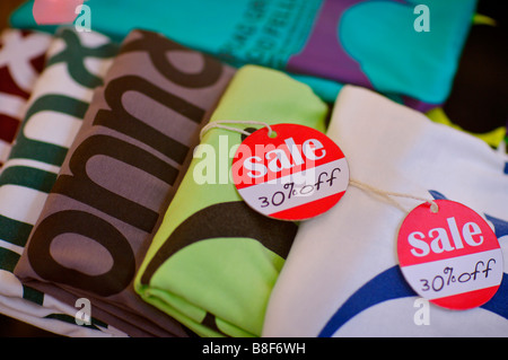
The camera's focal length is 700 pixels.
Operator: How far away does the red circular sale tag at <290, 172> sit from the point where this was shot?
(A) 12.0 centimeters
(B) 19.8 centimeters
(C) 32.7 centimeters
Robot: C
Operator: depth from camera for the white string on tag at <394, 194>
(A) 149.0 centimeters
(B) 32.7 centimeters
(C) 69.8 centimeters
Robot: B
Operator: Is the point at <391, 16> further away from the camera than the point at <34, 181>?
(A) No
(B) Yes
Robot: B
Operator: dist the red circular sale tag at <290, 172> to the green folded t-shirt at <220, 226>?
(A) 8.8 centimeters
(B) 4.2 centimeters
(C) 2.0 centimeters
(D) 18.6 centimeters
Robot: B
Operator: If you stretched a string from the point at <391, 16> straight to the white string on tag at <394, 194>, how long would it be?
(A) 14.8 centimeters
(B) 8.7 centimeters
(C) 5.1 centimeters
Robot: A
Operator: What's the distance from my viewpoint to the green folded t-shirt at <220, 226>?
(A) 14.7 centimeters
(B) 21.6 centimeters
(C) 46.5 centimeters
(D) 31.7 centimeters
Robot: D
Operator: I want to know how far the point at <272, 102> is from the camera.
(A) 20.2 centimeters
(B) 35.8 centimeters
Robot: B
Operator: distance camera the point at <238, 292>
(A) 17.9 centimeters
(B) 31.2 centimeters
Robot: B
